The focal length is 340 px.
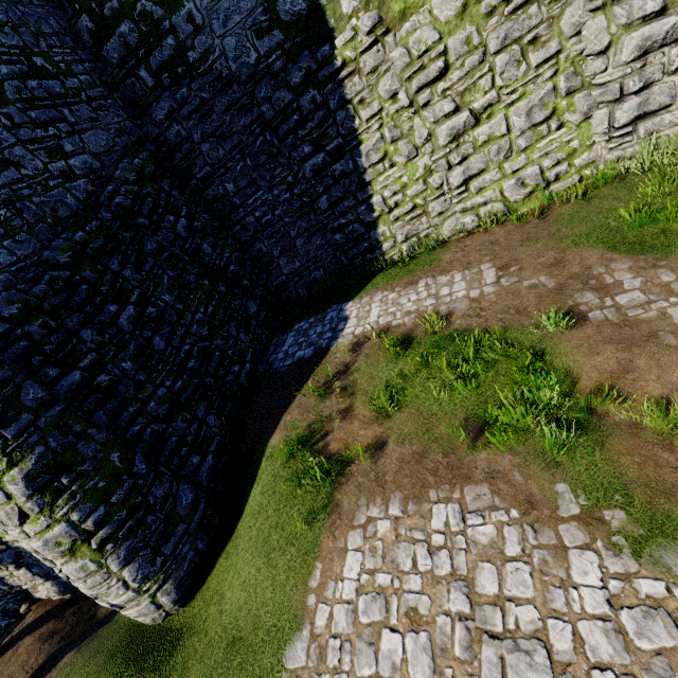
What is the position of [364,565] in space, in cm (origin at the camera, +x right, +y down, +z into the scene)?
(36, 311, 466)

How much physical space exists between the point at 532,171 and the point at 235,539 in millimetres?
10522

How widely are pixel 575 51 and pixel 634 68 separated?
1.21 m

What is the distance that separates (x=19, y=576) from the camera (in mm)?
7887

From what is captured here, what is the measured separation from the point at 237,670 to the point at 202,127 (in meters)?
11.9

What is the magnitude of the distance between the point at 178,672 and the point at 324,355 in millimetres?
6056

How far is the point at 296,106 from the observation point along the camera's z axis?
8.88 metres

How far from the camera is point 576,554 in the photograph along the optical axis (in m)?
3.66

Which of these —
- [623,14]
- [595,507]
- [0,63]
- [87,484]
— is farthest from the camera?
[0,63]

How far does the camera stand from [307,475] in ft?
19.1

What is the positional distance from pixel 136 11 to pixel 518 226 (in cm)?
1093

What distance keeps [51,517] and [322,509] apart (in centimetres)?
412

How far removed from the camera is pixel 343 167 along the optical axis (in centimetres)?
941

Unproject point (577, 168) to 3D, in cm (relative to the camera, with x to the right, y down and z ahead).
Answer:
(579, -412, 821)

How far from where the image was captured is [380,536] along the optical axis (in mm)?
4832

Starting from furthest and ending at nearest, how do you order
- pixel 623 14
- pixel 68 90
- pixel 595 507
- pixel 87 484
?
pixel 68 90 > pixel 623 14 > pixel 87 484 > pixel 595 507

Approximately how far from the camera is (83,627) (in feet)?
23.6

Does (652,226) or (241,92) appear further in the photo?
(241,92)

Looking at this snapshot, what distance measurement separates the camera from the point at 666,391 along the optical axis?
4293 mm

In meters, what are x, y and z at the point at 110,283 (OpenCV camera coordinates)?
(-4.96, -1.21, 7.36)

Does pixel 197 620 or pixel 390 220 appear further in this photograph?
pixel 390 220

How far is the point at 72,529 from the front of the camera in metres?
5.21
